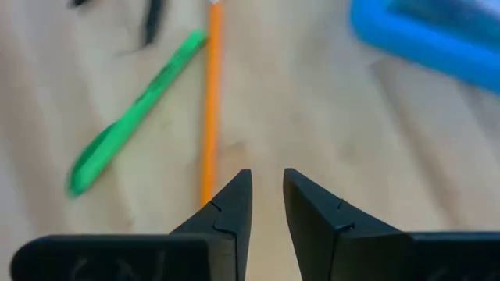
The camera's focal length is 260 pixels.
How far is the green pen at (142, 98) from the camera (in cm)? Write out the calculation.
Actual span ~ 13.9 cm
Opposite edges: (68, 191), (197, 30)
Apparent span = sqrt((197 - 68)**2 + (191 - 30)**2) = 206 px
Depth = focal length * actual span / apparent span = 260 * 13.9 / 206 = 17.5 cm
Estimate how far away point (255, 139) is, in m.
0.161
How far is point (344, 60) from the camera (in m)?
0.159
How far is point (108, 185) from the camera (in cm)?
16.9
